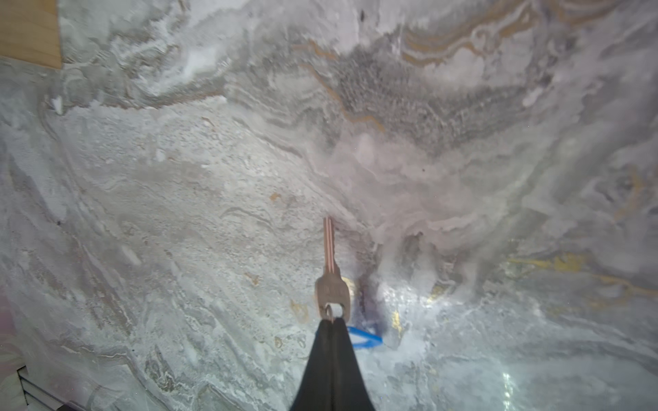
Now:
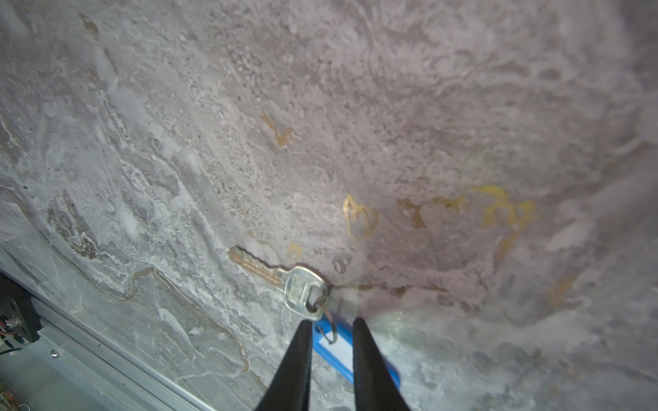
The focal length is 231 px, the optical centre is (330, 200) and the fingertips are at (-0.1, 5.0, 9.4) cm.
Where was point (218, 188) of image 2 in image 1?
[233, 316]
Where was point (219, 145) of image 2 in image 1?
[230, 292]
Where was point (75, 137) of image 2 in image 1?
[162, 309]
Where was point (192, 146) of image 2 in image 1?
[218, 297]
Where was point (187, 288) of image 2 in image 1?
[229, 393]
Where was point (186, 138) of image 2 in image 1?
[214, 293]
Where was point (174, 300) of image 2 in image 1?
[223, 406]
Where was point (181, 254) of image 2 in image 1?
[222, 367]
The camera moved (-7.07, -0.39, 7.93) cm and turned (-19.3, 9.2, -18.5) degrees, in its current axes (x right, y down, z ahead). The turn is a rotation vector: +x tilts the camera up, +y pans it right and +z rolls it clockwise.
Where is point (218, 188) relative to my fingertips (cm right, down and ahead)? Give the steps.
Same point in image 1: (233, 316)
Lens distortion: small
Corrected for the turn = (233, 316) rotated by (19.3, -9.2, 18.5) degrees = (176, 196)
Shift in x = 176 - 218 = -42 px
Pixels from centre = 176 - 330 = -154 px
Depth = (focal length * move right - pixels from centre * move ahead) / shift = (231 * (-7.07) - (-154) * 7.93) / (-42) = (-1633.17 - (-1221.22)) / (-42) = -411.95 / (-42) = 9.8 cm
Right of the camera = (x - centre x) * depth / focal length = (218 - 330) * 9.8 / 231 = -4.8 cm
Down from the camera = (y - centre y) * depth / focal length = (188 - 200) * 9.8 / 231 = -0.5 cm
Offset = (right, down, depth) - fingertips = (-4.8, -0.5, 9.8) - (-0.1, 5.0, 9.4) = (-4.7, -5.5, 0.4) cm
Between the fingers? no
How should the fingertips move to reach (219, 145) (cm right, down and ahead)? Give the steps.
Same point in image 1: (230, 292)
Lens distortion: small
Corrected for the turn = (230, 292) rotated by (19.3, -9.2, 18.5) degrees = (176, 172)
Shift in x = 176 - 219 = -43 px
Pixels from centre = 176 - 330 = -154 px
Depth = (focal length * move right - pixels from centre * move ahead) / shift = (231 * (-7.07) - (-154) * 7.93) / (-43) = (-1633.17 - (-1221.22)) / (-43) = -411.95 / (-43) = 9.6 cm
Right of the camera ≈ -4.6 cm
Down from the camera ≈ -2.1 cm
Offset = (right, down, depth) - fingertips = (-4.6, -2.1, 9.6) - (-0.1, 5.0, 9.4) = (-4.5, -7.1, 0.2) cm
Between the fingers? no
